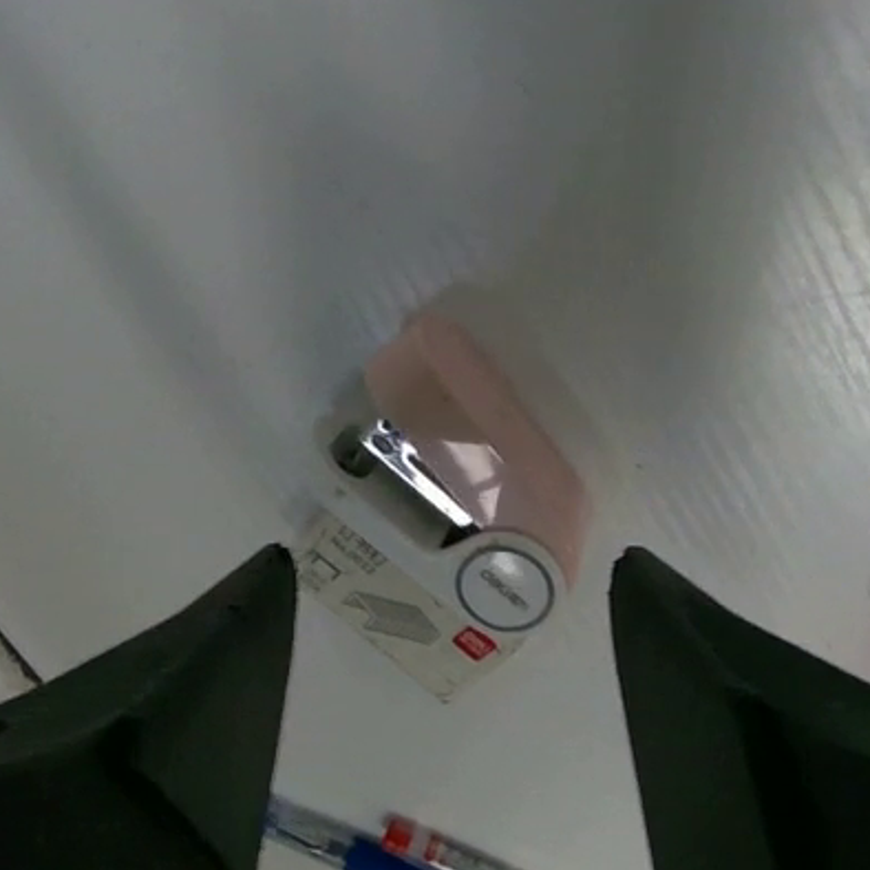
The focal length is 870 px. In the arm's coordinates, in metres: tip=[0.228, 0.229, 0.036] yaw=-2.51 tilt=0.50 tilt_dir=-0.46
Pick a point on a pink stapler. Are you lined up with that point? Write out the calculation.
Pink stapler: pixel (453, 493)
Where the gripper would land: (493, 482)
Gap right in the image ≈ -0.009 m
Gap up in the image ≈ -0.004 m
Image right, in the arm's axes = (cos(yaw), sin(yaw)) = (cos(-2.51), sin(-2.51)) = (-0.807, -0.590)
Image up, in the arm's axes = (-sin(yaw), cos(yaw)) = (0.590, -0.807)
Move = gap right × image right + gap up × image up = -0.009 × (-0.807, -0.590) + (-0.004) × (0.590, -0.807) = (0.005, 0.009) m
New position = tip + move = (0.228, 0.229) + (0.005, 0.009) = (0.233, 0.238) m
Distance to move = √(0.005² + 0.009²) = 0.010 m
Lined up (within 0.02 m)? 0.010 < 0.02, so yes
